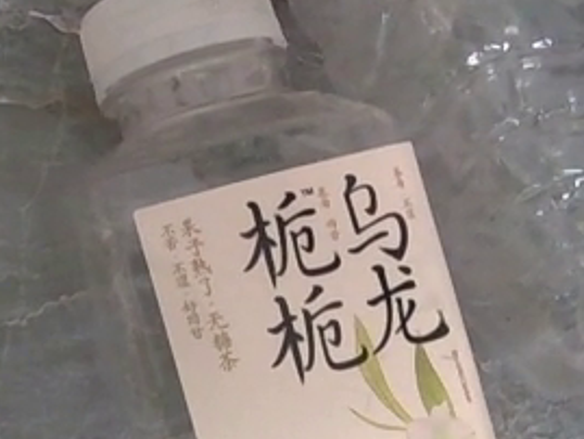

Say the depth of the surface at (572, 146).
18.0 centimetres
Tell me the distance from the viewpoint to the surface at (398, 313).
16.0 centimetres
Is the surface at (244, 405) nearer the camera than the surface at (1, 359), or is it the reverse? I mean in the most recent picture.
The surface at (244, 405)
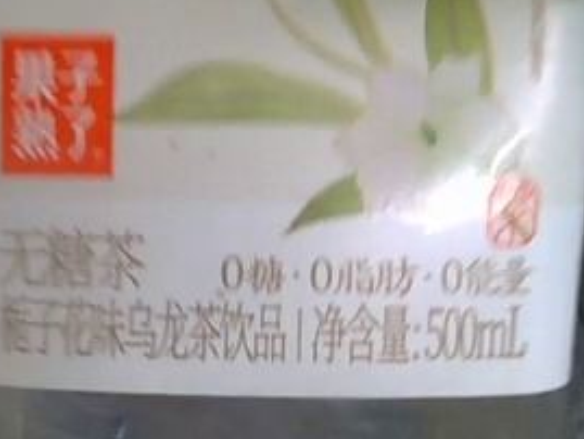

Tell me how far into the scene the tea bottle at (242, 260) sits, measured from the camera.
7.3 centimetres
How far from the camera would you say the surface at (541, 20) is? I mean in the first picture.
17.5 centimetres
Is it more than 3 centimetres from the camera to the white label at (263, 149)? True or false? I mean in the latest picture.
True
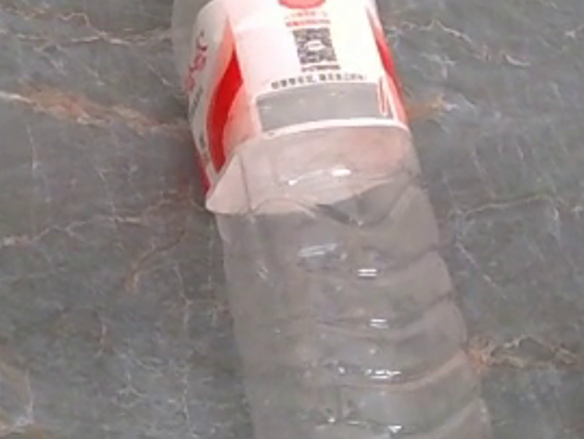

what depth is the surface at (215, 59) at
24.7 centimetres
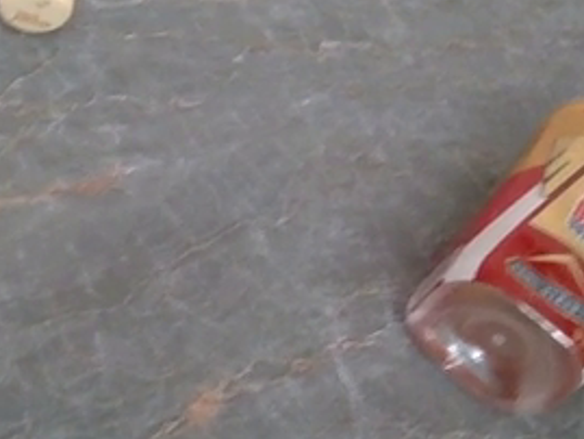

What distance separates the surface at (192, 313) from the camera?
32.7 centimetres
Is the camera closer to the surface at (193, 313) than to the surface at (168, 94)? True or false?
True
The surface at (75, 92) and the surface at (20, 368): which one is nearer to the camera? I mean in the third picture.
The surface at (20, 368)
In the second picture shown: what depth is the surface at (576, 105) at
7.7 centimetres
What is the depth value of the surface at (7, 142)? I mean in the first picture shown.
18.6 centimetres
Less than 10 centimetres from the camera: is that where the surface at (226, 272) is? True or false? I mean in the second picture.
True
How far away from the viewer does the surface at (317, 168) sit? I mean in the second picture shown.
7.3 centimetres
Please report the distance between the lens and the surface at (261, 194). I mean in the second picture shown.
7.3 centimetres
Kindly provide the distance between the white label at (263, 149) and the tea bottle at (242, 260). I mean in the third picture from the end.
1.0 centimetres
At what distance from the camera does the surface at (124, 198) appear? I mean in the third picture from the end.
7.2 centimetres
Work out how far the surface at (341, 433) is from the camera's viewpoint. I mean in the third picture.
22.1 centimetres
